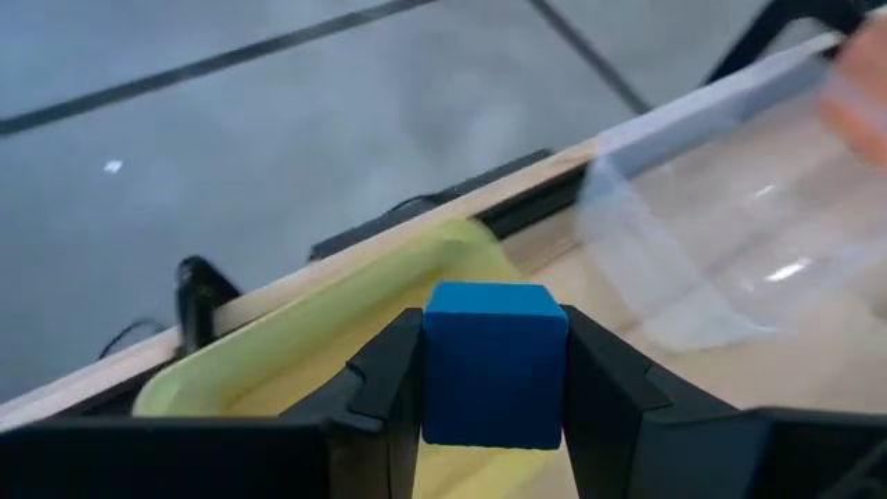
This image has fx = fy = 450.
[request] the translucent yellow bin or the blue cube nearer to camera
[reply] the blue cube
[request] i wonder if the blue cube is wider than 4 centimeters
[reply] no
